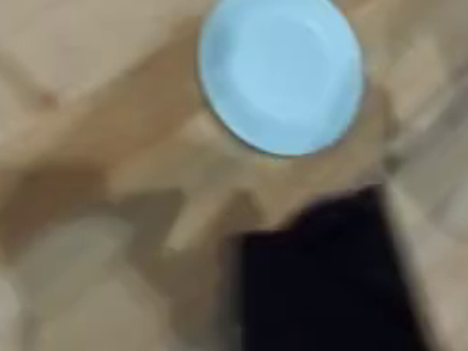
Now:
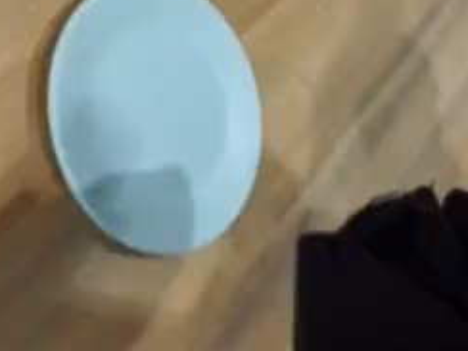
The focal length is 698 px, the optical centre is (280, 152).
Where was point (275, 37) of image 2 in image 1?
[382, 13]
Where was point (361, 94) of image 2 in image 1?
out of view
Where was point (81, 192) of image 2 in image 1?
[221, 111]
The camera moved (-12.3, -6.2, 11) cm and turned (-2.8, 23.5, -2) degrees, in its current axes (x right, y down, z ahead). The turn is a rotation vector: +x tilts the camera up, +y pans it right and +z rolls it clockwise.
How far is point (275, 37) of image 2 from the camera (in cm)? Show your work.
Match in image 1: (382, 13)
Lens distortion: small
Corrected for the turn = (382, 13) rotated by (2.8, -23.5, 2) degrees = (96, -28)
Parallax in x = 96 - 275 = -179 px
Pixels from centre = 96 - 280 = -184 px
Depth = (focal length * move right - pixels from centre * move ahead) / parallax = (698 * (-12.3) - (-184) * 11) / (-179) = (-8585.4 - (-2024)) / (-179) = -6561.4 / (-179) = 36.7 cm
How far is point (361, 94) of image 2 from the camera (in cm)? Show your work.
Match in image 1: out of view, so can't triangulate
Estimated depth ≈ 42.3 cm
